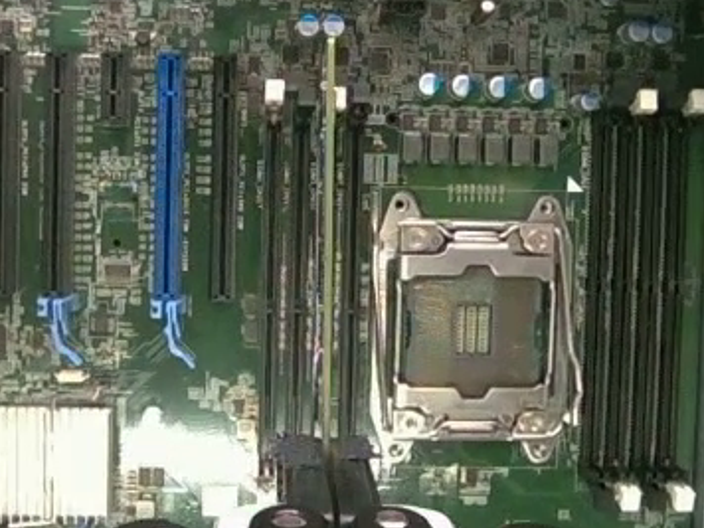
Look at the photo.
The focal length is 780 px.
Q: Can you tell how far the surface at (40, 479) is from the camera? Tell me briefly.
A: About 284 mm.
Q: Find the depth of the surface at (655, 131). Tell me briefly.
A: Looks like 300 mm.
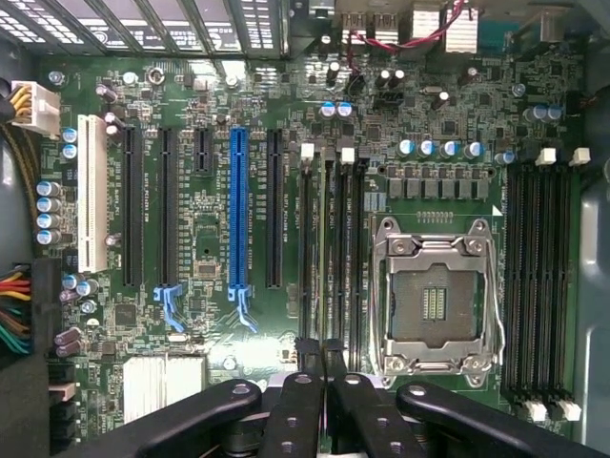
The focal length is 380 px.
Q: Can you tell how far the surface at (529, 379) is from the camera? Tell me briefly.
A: About 225 mm.
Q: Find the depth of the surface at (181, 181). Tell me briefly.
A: Looks like 218 mm.
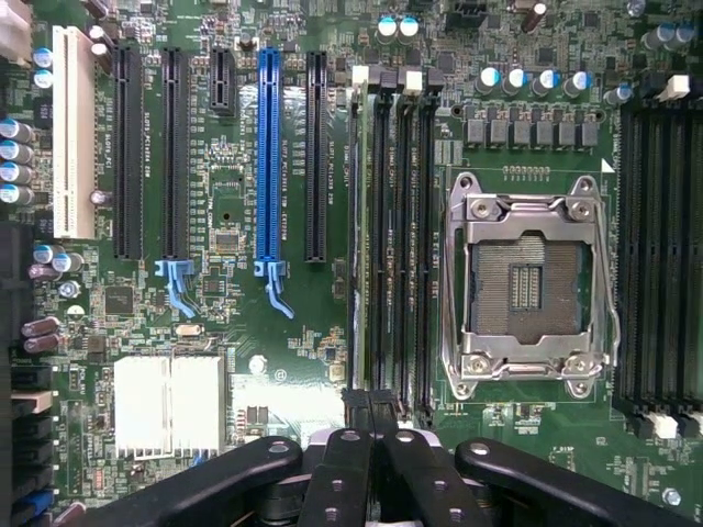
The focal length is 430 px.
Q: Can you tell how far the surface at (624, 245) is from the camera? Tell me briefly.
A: About 195 mm.
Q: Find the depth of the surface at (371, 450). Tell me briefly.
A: Looks like 103 mm.
